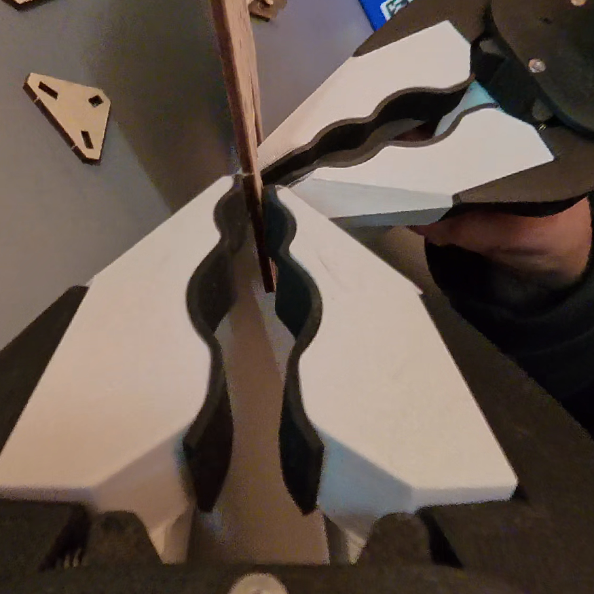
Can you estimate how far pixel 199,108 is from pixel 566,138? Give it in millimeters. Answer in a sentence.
Going straight from pixel 566,138 to pixel 199,108 covers 138 millimeters.

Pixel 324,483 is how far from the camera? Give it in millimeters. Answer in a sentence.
The estimated depth of pixel 324,483 from the camera is 76 millimeters.

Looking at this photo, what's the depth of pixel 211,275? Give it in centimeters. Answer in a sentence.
The distance between the lens and pixel 211,275 is 10.1 centimeters.

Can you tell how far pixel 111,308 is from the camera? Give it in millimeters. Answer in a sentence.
From where the picture was taken, pixel 111,308 is about 89 millimeters away.

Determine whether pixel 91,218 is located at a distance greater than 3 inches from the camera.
yes

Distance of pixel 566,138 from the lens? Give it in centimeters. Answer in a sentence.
Measured from the camera, pixel 566,138 is 18.2 centimeters away.

